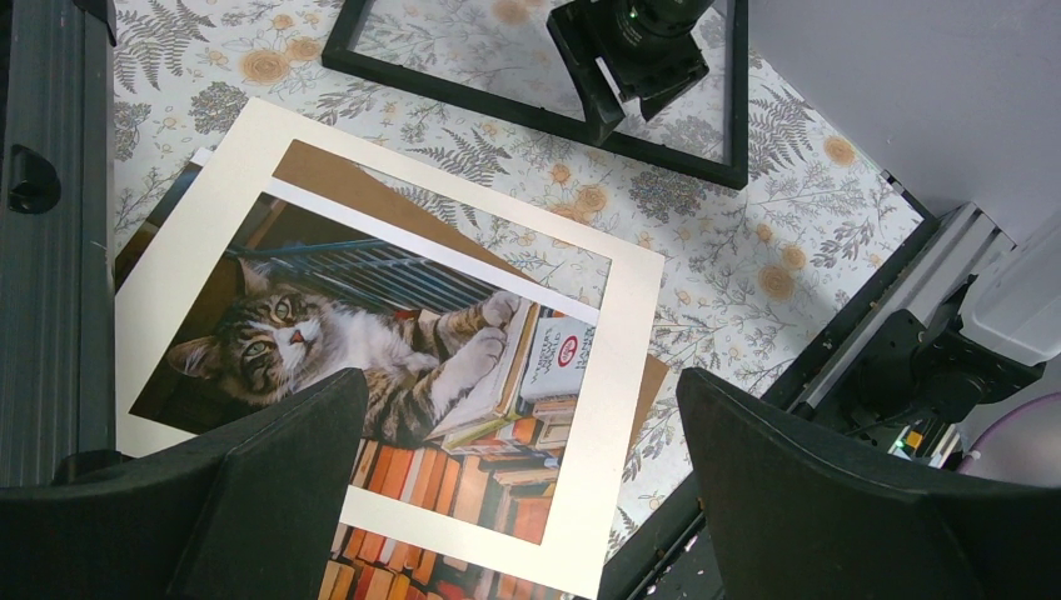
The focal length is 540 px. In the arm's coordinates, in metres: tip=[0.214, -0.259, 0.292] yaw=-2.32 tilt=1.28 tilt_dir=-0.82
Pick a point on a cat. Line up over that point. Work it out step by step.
Cat: pixel (289, 336)
Going straight down, the gripper lands at: (441, 473)
Gap right in the image ≈ -0.121 m
Gap up in the image ≈ 0.096 m
Image right, in the arm's axes = (cos(yaw), sin(yaw)) = (cos(-2.32), sin(-2.32)) = (-0.681, -0.732)
Image up, in the arm's axes = (-sin(yaw), cos(yaw)) = (0.732, -0.681)
Move = gap right × image right + gap up × image up = -0.121 × (-0.681, -0.732) + 0.096 × (0.732, -0.681) = (0.153, 0.023) m
Goal = tip + move = (0.214, -0.259) + (0.153, 0.023) = (0.367, -0.236) m
Length of the move = √(0.153² + 0.023²) = 0.155 m
Lined up to begin with (within 0.02 m)? 0.155 ≥ 0.02, so no
